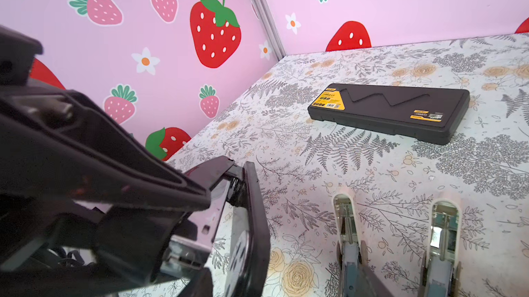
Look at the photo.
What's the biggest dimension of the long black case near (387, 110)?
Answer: 247 mm
